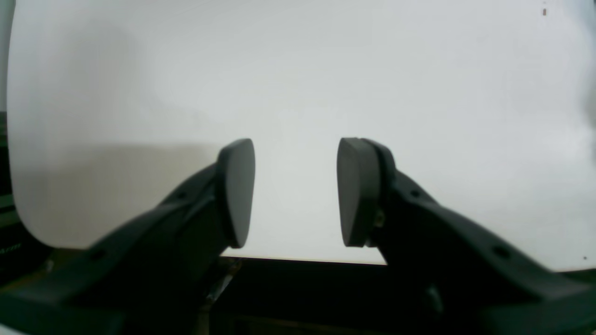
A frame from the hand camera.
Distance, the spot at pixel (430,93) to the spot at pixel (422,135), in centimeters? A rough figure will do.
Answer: Approx. 3 centimeters
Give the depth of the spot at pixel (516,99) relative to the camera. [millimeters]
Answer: Approx. 171 millimeters
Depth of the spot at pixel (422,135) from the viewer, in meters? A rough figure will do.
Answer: Approx. 0.18 meters
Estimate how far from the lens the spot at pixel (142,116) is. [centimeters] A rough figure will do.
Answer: Approx. 22 centimeters
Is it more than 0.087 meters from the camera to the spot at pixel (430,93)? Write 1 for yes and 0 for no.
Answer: 1
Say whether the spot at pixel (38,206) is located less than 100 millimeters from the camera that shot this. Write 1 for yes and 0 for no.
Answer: 0
